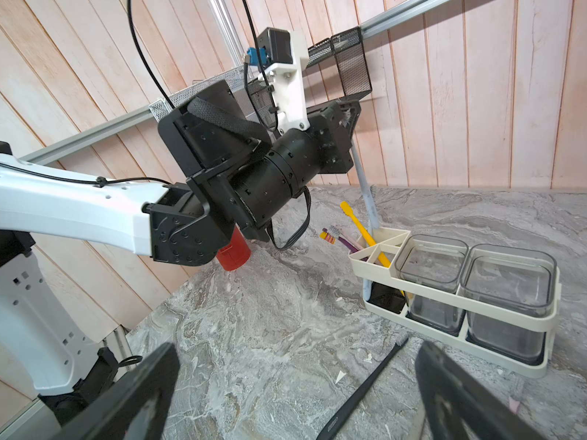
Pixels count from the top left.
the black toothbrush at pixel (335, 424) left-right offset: right by 47 millimetres
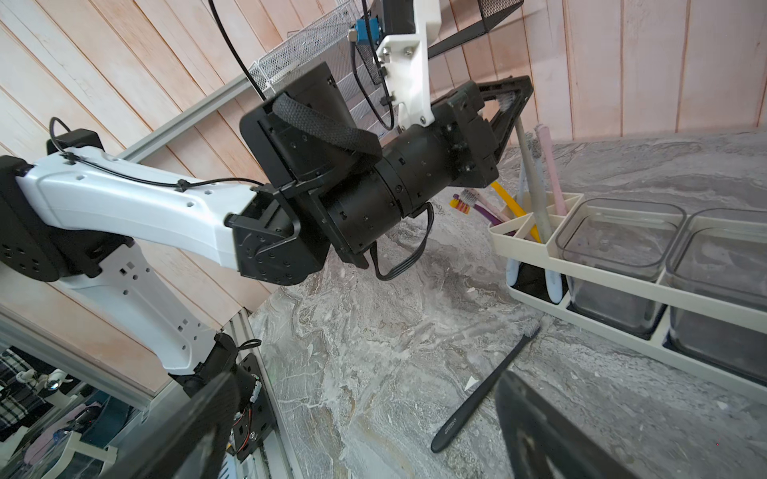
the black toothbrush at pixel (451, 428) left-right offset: right by 93 millimetres
